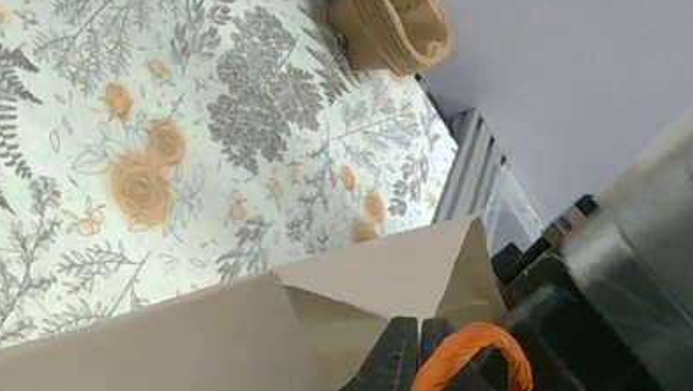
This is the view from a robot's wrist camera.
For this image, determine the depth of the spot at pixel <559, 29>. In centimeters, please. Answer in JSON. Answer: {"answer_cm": 80.5}
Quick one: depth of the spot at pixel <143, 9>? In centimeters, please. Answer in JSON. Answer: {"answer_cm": 52.0}
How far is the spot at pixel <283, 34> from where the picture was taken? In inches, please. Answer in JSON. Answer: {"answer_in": 25.1}
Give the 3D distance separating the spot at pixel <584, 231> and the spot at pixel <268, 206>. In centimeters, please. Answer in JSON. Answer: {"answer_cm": 43.2}
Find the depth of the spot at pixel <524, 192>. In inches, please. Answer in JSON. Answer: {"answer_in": 37.5}
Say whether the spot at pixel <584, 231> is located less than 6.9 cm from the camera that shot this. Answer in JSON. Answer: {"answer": false}
